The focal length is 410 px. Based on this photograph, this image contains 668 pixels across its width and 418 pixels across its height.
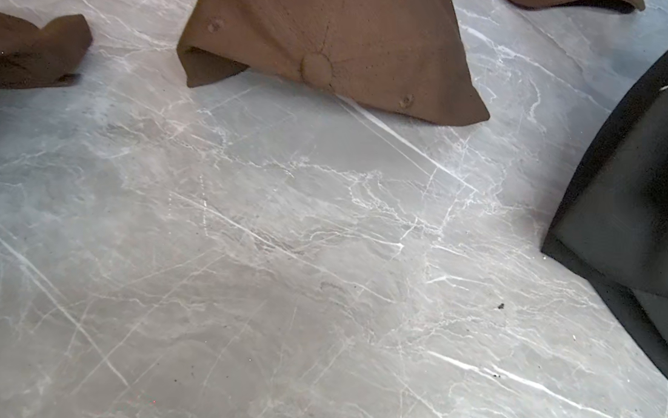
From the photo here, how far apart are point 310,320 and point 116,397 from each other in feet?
0.34

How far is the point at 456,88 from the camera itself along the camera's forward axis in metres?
0.27

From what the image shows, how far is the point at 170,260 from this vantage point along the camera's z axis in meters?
0.26

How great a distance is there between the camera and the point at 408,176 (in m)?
0.29

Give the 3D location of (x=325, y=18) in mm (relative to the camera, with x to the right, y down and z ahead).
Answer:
(-2, -89, 225)

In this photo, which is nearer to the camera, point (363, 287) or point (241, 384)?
point (241, 384)

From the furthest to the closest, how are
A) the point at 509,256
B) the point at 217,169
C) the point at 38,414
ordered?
the point at 217,169 → the point at 509,256 → the point at 38,414

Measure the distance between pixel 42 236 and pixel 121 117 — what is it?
86 mm

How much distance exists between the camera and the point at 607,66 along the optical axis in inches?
13.28

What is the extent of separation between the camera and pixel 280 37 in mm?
226

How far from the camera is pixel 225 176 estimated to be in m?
0.29

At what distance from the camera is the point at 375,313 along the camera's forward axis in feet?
0.80

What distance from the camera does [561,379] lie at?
8.70 inches

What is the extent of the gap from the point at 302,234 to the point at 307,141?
2.65 inches

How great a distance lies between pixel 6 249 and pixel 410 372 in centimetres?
23.9

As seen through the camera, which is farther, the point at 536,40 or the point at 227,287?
the point at 536,40

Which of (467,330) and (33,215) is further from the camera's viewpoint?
(33,215)

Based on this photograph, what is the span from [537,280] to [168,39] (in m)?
0.31

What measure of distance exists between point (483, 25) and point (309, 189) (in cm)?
21.4

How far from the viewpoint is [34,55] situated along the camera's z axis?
0.26 metres

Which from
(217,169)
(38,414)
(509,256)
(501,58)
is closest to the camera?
(38,414)

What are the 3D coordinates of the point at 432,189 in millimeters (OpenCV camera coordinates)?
(70, -12, 282)

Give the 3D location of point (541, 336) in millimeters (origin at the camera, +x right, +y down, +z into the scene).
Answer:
(131, 75, 233)
